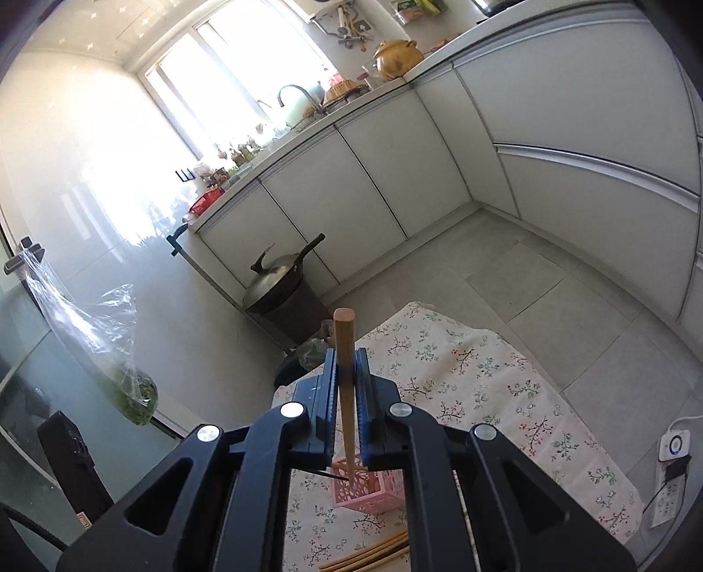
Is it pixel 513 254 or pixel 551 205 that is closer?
pixel 551 205

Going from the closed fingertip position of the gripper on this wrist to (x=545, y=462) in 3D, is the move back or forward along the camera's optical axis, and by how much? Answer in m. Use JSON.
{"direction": "forward", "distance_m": 0.100}

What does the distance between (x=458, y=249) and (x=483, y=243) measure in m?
0.13

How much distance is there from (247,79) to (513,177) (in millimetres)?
1717

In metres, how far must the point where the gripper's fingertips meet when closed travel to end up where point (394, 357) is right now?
0.44

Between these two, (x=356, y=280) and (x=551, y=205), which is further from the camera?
(x=356, y=280)

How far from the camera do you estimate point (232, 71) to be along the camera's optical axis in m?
1.27

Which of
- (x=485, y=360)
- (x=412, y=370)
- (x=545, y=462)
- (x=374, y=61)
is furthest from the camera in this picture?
(x=374, y=61)

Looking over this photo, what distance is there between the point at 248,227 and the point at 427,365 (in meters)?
1.02

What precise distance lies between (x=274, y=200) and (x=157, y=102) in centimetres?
146.9

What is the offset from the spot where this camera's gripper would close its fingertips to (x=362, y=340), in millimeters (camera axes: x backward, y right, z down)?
(-513, 36, 81)

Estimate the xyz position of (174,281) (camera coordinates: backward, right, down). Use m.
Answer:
(-0.862, -0.643, -0.036)

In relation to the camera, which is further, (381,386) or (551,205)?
(551,205)

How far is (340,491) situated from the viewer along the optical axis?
0.957 ft

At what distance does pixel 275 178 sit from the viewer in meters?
1.08

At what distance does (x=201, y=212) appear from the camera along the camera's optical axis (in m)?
1.19

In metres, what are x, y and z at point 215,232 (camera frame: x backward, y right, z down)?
(-1.159, -0.626, -0.278)

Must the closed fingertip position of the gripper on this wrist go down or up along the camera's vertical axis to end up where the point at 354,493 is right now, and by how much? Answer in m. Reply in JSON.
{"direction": "down", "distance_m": 0.248}

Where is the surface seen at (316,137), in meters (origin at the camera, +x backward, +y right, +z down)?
(-1.021, -0.133, -0.653)

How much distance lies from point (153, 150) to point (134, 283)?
0.94m

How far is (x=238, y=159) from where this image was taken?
4.952 ft

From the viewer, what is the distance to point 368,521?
30.6cm

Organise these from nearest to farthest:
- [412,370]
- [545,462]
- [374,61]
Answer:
[545,462] → [412,370] → [374,61]

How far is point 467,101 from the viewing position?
68.5cm

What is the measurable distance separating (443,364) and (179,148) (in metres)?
1.93

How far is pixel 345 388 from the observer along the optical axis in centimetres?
11.4

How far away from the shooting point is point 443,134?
103.8 centimetres
